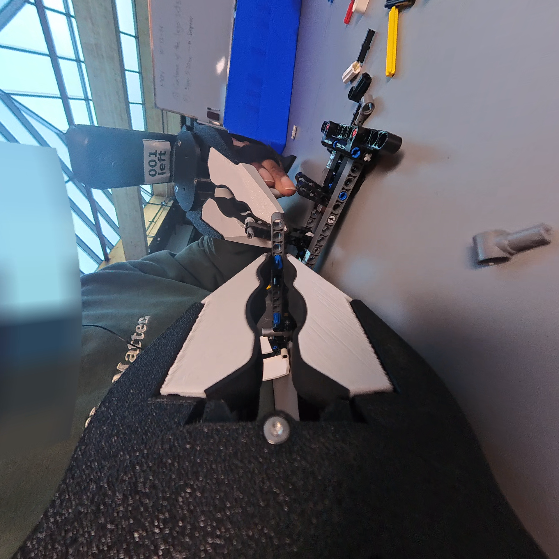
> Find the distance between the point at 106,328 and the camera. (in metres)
~0.315 metres
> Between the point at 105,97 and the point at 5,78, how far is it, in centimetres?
~149.6 centimetres
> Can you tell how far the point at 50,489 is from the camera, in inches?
~8.1 inches
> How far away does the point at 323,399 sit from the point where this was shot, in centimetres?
~7.0 centimetres
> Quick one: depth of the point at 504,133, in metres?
~0.071 metres
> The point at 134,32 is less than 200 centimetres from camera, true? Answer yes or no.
No
